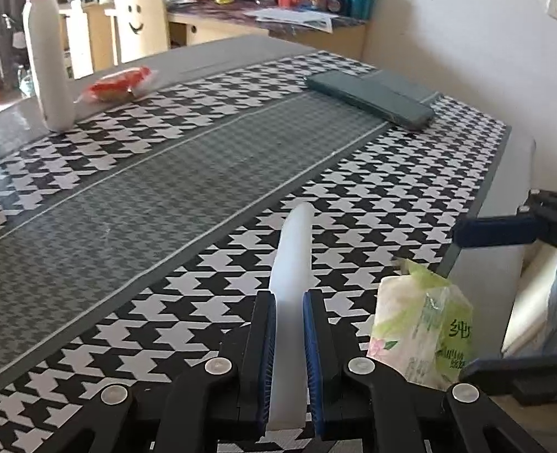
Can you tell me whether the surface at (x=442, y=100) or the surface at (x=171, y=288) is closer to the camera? surface at (x=171, y=288)
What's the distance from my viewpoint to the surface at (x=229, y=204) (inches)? 9.3
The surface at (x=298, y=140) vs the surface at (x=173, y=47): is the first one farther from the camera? No.
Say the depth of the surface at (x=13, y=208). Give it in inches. 8.3
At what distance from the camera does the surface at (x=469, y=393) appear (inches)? 2.5
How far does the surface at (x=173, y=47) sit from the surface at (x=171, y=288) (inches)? 42.8
